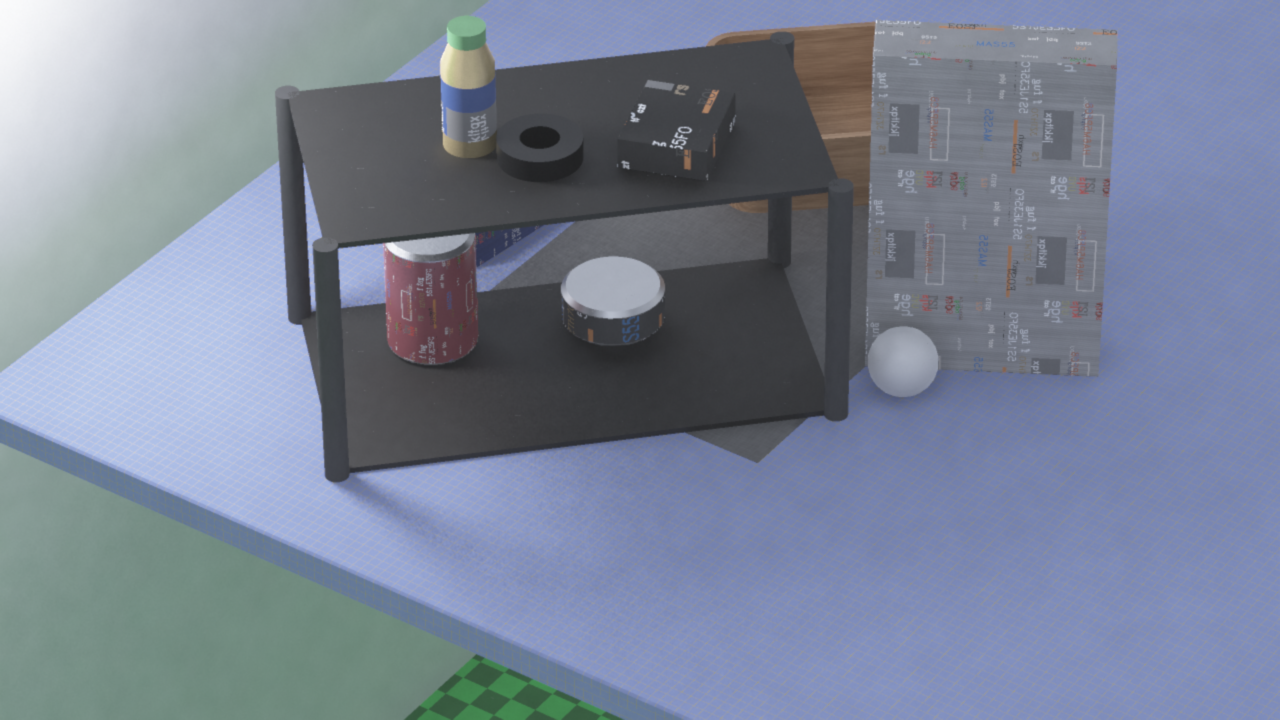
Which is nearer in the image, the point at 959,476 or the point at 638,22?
the point at 959,476

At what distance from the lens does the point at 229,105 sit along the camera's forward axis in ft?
14.48

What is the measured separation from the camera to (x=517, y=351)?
4110mm

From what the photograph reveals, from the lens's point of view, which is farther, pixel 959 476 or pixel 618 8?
pixel 618 8

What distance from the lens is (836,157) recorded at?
4.25m

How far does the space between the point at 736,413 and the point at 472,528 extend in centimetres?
25.0

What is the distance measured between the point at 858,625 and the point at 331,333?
1.523ft

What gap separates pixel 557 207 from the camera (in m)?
3.90

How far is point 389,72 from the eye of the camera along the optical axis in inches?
181.75

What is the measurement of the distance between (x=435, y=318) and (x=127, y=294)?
0.948 feet

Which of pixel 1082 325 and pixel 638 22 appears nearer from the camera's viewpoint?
pixel 1082 325

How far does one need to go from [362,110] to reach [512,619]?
1.457 ft

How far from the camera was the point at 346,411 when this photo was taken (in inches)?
159.31

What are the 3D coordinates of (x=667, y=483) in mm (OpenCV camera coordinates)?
(22, 97, 3978)

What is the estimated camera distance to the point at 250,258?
422.7 centimetres

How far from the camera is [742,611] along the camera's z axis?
3849 mm

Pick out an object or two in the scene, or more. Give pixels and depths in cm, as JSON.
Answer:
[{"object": "can", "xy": [431, 298], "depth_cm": 405.1}]

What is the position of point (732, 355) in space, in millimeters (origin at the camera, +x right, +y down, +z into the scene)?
(75, -4, 4104)
